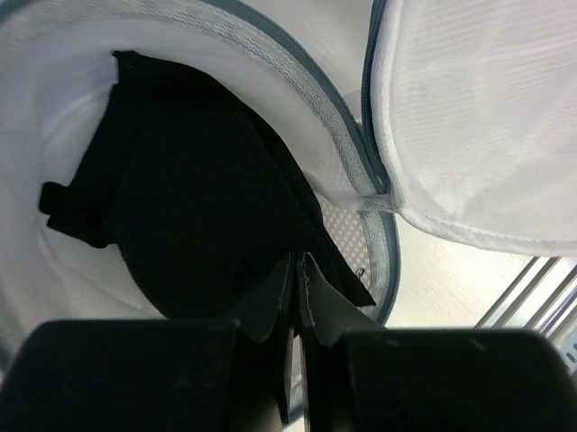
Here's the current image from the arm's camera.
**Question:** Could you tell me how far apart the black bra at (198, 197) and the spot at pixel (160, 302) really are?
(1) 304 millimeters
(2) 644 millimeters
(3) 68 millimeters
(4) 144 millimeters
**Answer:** 3

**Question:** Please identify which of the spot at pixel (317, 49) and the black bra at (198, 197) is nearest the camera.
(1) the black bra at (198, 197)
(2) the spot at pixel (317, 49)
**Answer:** 1

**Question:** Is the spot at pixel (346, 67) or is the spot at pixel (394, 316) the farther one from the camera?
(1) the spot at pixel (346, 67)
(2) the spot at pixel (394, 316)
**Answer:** 2

